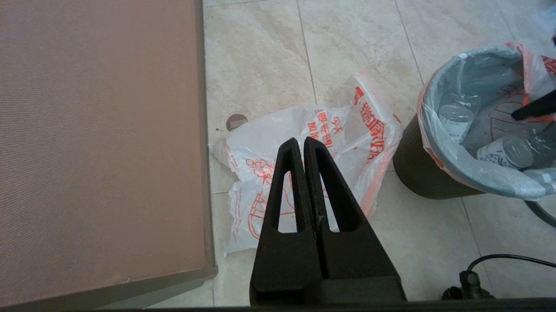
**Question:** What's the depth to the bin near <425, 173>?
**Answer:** 57.5 cm.

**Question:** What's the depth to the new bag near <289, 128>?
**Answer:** 70.2 cm.

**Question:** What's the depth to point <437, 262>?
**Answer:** 65.2 cm.

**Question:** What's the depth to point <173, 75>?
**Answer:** 57.0 cm.

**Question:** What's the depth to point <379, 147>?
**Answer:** 55.1 cm.

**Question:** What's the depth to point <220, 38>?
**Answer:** 86.1 cm.

